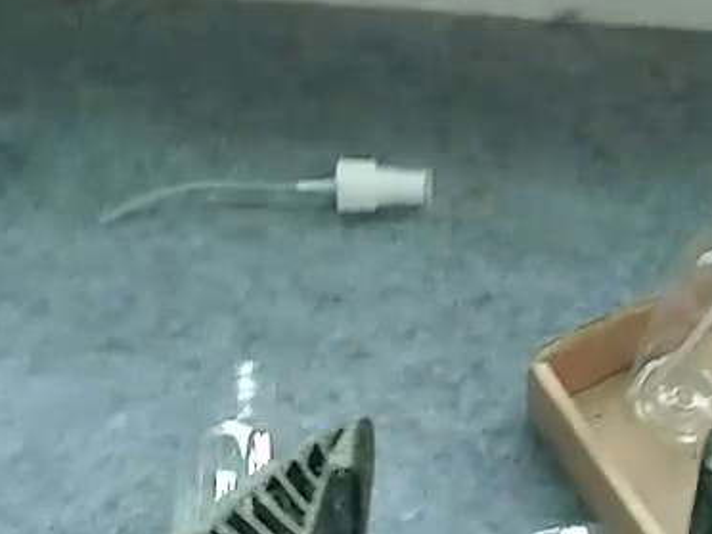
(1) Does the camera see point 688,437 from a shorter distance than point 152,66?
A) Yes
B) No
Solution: A
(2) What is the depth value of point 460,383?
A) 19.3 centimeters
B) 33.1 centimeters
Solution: B
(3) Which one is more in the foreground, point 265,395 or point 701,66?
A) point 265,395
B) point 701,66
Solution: A
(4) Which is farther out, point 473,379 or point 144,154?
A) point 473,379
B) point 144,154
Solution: B
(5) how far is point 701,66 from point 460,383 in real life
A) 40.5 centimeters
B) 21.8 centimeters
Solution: B
